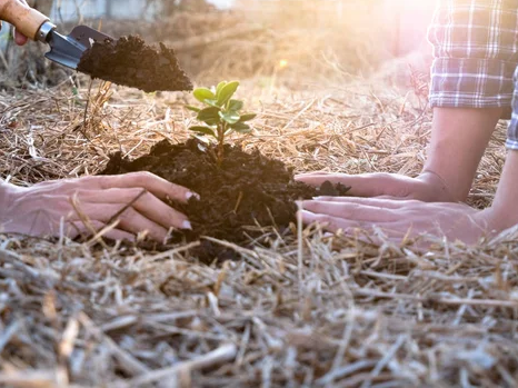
Measure the wooden trowel handle @ <7, 6> to the shirt cuff @ <472, 83>, straight line. [centimetres] Return JSON.
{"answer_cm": 45.3}
Camera-to-shirt cuff @ <472, 83> range? [centimetres] Return JSON.
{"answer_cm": 90.0}
